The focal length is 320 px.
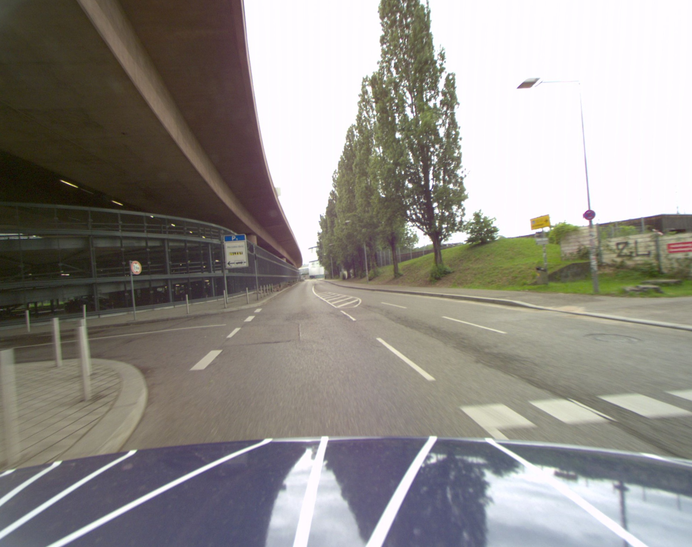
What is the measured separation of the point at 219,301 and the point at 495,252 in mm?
21403

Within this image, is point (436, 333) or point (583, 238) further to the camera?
point (583, 238)

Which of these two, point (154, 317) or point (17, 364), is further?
point (154, 317)

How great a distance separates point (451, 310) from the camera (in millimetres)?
11737

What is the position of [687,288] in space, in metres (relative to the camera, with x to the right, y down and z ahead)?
(12.07, 0.56, 12.21)

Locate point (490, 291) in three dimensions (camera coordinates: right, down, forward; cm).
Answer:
(722, 91, 1668)

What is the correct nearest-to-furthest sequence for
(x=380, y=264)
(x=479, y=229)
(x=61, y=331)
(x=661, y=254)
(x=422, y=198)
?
1. (x=61, y=331)
2. (x=661, y=254)
3. (x=422, y=198)
4. (x=479, y=229)
5. (x=380, y=264)

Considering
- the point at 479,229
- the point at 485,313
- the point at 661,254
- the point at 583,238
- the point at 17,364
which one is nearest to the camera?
the point at 17,364

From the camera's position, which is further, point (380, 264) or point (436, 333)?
point (380, 264)

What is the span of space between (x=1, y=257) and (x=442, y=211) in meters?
28.6

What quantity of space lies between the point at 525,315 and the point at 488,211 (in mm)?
21466

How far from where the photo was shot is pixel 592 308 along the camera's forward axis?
10090 millimetres

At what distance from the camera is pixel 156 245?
19.7 metres

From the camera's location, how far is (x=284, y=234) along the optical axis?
6824 cm

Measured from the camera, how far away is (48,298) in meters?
15.3

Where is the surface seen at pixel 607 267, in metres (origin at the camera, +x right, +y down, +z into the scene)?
(12.99, -0.28, 16.93)

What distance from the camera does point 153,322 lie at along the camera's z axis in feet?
43.3

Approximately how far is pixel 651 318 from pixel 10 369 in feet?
49.1

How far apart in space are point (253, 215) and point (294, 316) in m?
35.1

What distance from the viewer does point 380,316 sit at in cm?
1110

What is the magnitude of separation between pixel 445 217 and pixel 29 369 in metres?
24.7

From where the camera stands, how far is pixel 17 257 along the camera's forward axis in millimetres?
16854

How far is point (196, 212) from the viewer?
30608 millimetres
